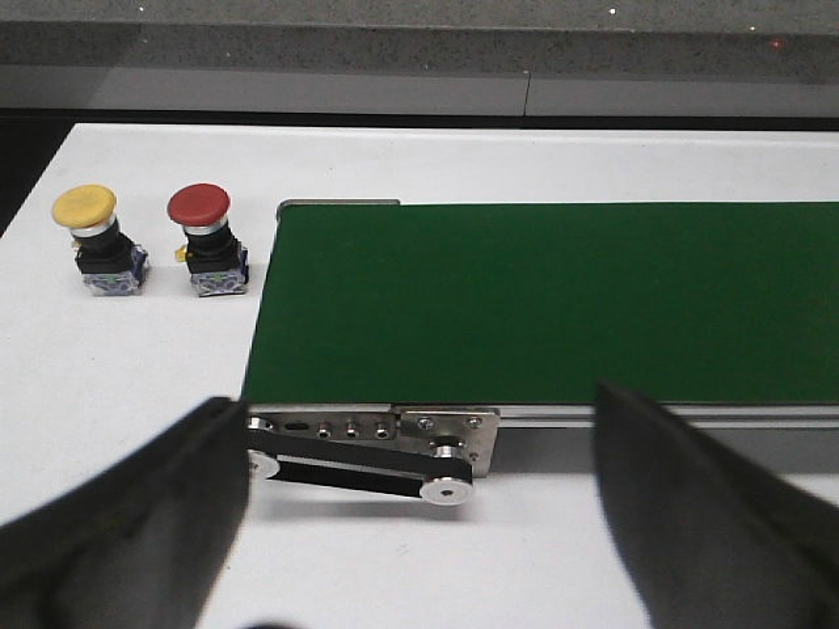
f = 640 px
The separation between the fingertips and the yellow button at (83, 206) measures 371 millimeters.
Seen from the camera, the red button at (197, 206) lies at a depth of 411 millimeters.
Taken left-right from the claw, the red button at (197, 206) is located 137 millimeters left.
